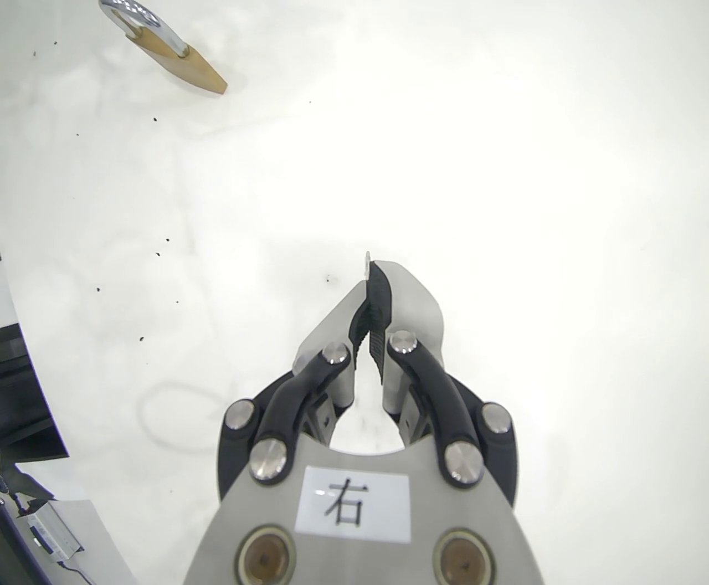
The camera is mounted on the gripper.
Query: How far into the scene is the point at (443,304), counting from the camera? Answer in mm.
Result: 164 millimeters
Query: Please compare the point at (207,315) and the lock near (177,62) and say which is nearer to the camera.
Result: the lock near (177,62)
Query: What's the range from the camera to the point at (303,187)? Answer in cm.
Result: 16.1 centimeters
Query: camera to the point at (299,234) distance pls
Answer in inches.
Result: 6.5 inches
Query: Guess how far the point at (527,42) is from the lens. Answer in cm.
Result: 14.5 centimeters
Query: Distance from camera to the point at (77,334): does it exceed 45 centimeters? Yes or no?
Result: no
